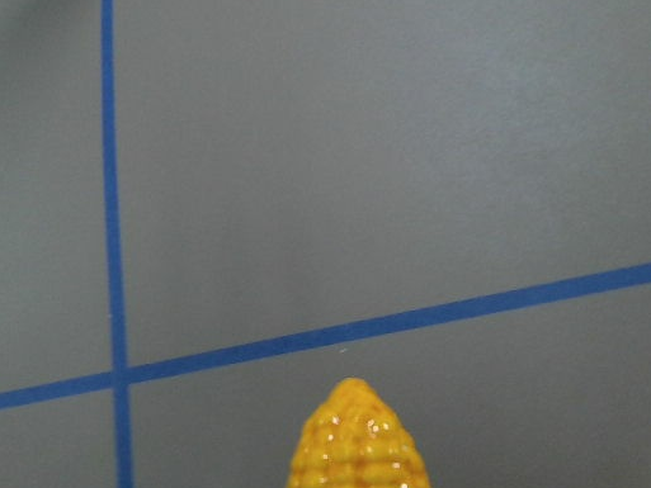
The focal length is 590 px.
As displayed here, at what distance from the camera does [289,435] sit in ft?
1.000

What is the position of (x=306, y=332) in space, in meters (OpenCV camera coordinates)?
(-0.011, 0.049, 0.322)

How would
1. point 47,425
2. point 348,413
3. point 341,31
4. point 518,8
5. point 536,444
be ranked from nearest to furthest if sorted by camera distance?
1. point 348,413
2. point 536,444
3. point 47,425
4. point 518,8
5. point 341,31

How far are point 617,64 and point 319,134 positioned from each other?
174 millimetres

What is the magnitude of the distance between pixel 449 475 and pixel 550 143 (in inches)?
7.28

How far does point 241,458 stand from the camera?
0.306 m

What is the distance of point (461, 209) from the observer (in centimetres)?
32.7

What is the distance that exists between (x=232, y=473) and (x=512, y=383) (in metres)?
0.150

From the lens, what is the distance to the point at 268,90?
0.385 meters

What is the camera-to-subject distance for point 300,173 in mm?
358

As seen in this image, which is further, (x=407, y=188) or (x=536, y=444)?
(x=407, y=188)

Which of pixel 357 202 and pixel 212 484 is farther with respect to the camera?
pixel 357 202

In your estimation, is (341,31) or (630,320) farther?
(341,31)

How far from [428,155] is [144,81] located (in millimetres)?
209

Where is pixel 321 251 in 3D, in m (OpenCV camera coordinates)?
(-0.002, 0.004, 0.337)

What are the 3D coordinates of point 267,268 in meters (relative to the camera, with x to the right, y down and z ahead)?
(-0.034, 0.014, 0.341)

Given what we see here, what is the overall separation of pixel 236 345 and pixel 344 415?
5.87 inches

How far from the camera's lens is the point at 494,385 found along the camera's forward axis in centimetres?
29.2

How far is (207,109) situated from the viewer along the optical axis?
1.280ft

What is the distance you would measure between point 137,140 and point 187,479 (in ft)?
0.726

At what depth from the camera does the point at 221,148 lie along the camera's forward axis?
377 millimetres

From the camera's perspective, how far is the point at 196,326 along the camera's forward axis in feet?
1.106

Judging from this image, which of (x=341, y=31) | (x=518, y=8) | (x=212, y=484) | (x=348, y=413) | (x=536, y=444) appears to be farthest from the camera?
(x=341, y=31)
